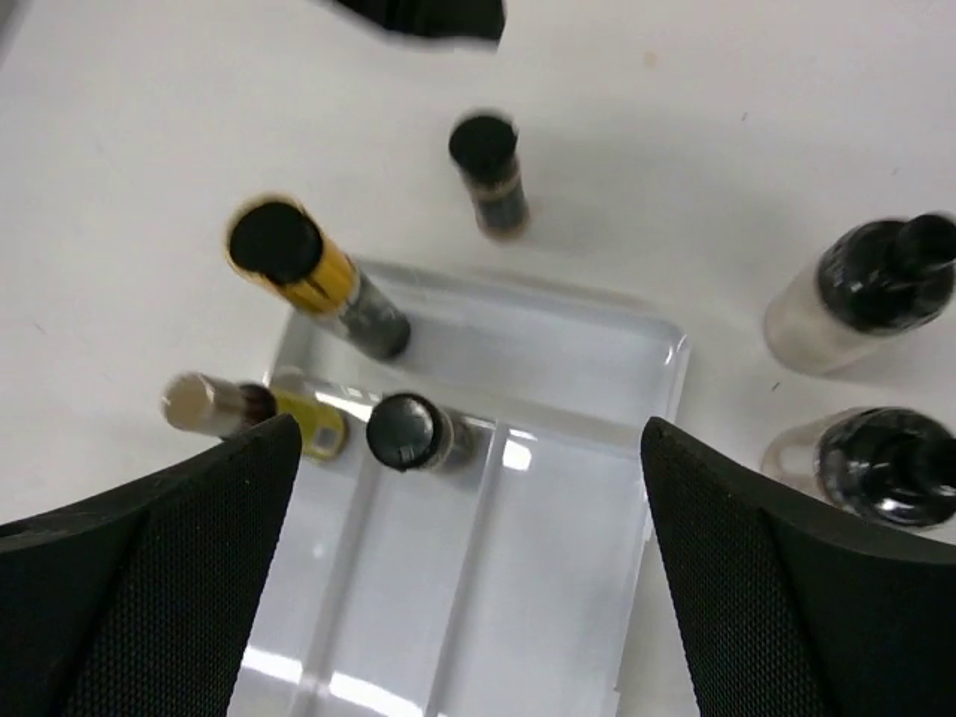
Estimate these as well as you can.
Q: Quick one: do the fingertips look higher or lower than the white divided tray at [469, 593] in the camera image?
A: higher
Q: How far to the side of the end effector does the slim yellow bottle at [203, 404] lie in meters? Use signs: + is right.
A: -0.129
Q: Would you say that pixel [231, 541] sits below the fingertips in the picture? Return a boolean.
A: true
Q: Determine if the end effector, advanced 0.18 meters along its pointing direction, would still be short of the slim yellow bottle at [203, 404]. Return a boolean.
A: false
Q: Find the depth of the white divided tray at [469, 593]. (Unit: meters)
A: 0.381
